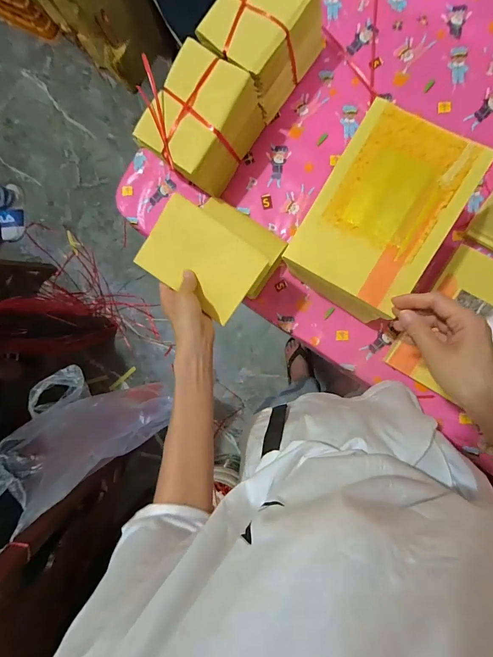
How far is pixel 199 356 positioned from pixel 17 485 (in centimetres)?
52.6

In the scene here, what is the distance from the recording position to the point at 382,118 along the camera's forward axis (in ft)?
1.397

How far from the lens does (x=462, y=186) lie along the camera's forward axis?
0.408 meters

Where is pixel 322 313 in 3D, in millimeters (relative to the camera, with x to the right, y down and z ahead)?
(136, -26, 612)

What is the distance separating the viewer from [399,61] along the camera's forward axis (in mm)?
593

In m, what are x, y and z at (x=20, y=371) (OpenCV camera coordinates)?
(-0.743, 0.143, 1.122)

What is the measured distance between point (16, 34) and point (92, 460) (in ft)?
5.737

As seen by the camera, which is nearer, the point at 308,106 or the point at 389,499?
the point at 389,499

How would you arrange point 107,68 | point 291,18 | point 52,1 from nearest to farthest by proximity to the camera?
point 291,18 → point 52,1 → point 107,68

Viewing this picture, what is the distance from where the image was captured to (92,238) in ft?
4.668

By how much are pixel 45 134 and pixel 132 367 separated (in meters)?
1.071

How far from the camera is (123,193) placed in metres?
0.654

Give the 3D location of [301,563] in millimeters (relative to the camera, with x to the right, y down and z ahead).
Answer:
(33, 143, 207)

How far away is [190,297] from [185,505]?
24.7 centimetres

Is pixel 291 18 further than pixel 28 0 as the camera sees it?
No

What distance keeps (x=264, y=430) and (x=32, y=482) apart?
0.538 m

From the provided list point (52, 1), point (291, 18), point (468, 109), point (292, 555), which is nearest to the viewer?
point (292, 555)

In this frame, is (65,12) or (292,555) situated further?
(65,12)

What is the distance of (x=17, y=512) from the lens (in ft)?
2.107

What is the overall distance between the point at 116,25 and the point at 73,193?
0.608m

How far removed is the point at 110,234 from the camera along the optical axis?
4.667ft

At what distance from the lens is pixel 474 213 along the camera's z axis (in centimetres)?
57.6

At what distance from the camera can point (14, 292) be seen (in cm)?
135.2
